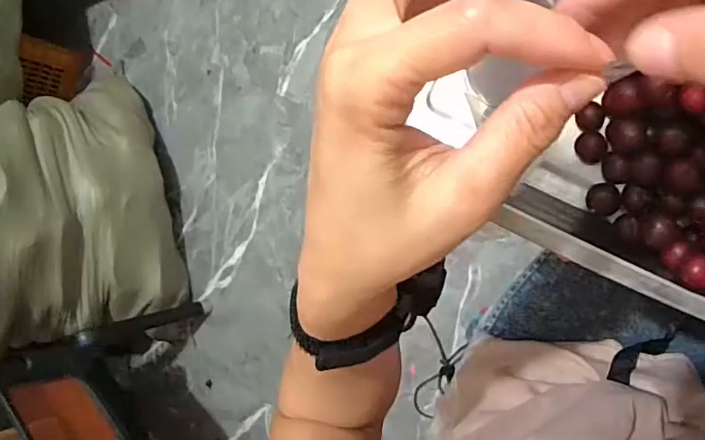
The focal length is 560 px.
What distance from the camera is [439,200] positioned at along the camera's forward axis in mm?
166

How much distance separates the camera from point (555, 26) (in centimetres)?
13.6

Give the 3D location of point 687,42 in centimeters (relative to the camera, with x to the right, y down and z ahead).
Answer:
(8.3, -4.3, 11.7)

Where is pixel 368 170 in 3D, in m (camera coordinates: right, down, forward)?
(0.005, -0.014, 0.163)

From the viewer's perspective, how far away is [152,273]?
57.74 inches

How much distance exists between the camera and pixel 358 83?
151mm

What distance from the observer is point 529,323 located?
0.54m

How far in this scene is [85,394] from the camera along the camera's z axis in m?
1.12

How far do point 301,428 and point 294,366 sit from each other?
0.149 feet

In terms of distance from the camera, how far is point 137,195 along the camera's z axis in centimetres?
140.9

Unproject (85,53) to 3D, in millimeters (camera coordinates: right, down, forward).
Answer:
(-949, -487, 1707)

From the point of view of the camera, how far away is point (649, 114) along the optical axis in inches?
11.97

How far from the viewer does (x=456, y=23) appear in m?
0.14

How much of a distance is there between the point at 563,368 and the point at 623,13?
1.347 feet
